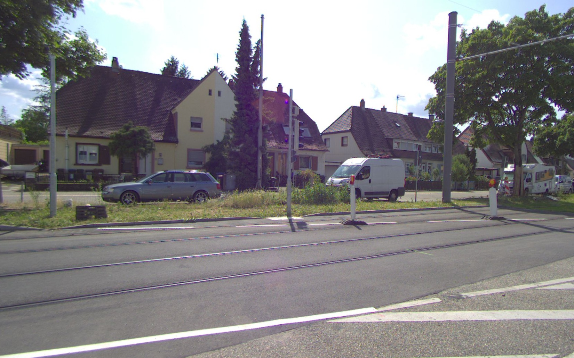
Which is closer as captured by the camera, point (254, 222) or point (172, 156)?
point (254, 222)

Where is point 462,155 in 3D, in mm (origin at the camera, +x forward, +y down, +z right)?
(41852, -2770, 21363)

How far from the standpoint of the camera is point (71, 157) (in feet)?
79.0

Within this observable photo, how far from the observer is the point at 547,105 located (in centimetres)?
2621

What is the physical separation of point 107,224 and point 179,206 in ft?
10.2

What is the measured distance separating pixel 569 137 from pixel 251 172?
37.3m

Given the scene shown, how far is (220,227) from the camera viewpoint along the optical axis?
892cm

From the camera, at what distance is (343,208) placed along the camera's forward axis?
13.5 meters

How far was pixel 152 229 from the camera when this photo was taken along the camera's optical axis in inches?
328

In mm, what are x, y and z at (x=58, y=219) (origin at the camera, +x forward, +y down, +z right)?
(8792, 1012, -5870)

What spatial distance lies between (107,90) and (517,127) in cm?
3199

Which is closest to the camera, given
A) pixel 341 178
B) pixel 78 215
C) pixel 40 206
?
pixel 78 215

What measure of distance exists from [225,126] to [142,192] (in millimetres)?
17013

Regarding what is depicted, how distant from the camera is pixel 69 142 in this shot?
24.0m

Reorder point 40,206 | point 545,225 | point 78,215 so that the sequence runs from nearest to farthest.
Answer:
point 78,215 → point 40,206 → point 545,225

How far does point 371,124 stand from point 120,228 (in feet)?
122

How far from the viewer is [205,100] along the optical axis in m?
28.6

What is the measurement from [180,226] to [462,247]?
6.68 metres

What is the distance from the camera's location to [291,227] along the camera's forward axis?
8.98 m

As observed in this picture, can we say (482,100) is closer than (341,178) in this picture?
No

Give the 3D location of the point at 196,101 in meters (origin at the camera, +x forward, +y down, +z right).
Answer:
(28.22, -6.11, -7.47)

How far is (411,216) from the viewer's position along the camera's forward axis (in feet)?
40.7

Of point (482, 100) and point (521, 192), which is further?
point (521, 192)
